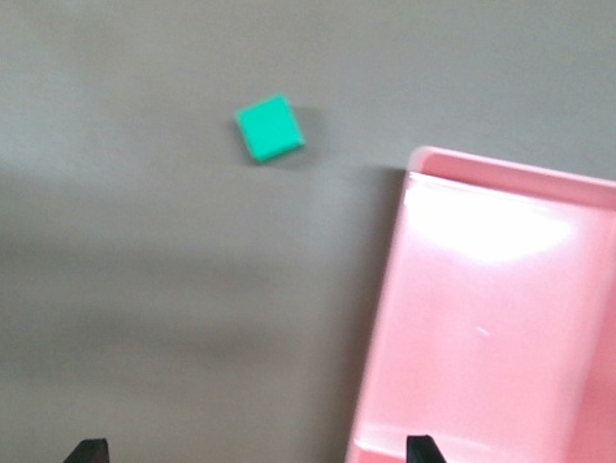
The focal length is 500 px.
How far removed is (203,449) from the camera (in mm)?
543

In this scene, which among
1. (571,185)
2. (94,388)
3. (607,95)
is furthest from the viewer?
(94,388)

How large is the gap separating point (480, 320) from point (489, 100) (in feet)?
0.73

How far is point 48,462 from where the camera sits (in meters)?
0.55

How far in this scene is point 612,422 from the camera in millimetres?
462

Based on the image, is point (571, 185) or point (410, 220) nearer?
point (571, 185)

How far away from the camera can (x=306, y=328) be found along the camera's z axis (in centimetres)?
53.3

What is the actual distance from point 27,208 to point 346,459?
446mm

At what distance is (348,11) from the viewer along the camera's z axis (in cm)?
52.2

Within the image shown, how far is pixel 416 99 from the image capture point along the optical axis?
0.52 meters

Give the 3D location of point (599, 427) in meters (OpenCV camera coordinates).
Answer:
(0.280, 0.188, 0.478)

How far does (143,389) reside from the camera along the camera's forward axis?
1.788 ft

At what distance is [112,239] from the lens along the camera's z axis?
542 mm

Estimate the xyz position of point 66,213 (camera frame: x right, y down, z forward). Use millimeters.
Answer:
(-265, -19, 544)

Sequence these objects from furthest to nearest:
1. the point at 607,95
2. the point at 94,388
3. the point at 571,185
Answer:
the point at 94,388 → the point at 607,95 → the point at 571,185

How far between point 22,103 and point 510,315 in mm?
567

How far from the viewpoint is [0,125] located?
1.786 ft

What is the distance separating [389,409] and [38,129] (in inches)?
19.14

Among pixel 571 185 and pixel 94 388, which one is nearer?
pixel 571 185

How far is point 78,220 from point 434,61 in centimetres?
41.1

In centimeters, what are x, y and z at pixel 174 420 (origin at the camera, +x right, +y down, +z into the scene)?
(-14.9, 21.1, 54.4)

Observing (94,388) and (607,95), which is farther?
(94,388)

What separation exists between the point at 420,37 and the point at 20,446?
631 mm
